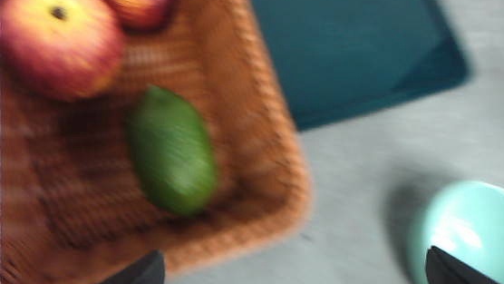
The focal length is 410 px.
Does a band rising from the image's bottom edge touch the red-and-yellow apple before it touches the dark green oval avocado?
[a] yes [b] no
b
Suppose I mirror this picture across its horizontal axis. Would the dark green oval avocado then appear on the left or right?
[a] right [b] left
b
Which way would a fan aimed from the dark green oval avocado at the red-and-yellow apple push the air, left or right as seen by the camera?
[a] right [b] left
b
